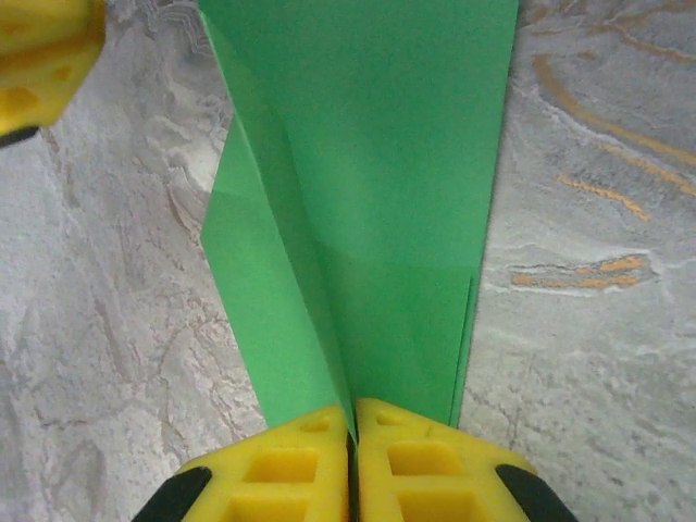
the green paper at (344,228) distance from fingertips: 4.8 centimetres
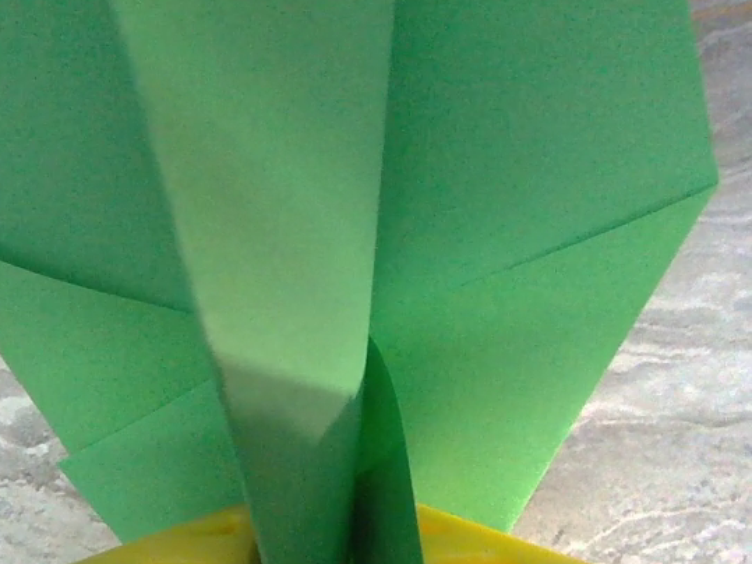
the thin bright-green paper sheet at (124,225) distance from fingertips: 5.9 centimetres
